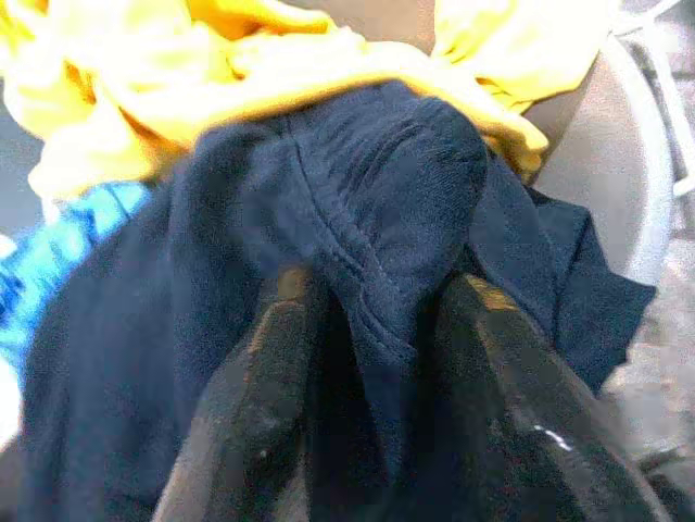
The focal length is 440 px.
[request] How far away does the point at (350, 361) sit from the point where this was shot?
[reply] 9.0 centimeters.
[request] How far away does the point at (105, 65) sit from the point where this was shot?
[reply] 15.4 centimeters.
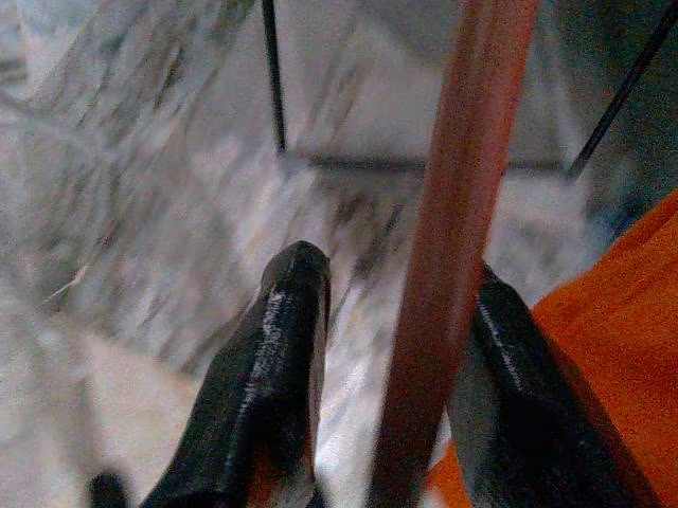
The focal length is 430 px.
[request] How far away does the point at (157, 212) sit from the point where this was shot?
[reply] 82.3 centimeters.
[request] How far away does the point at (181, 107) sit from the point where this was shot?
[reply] 87.5 centimeters.
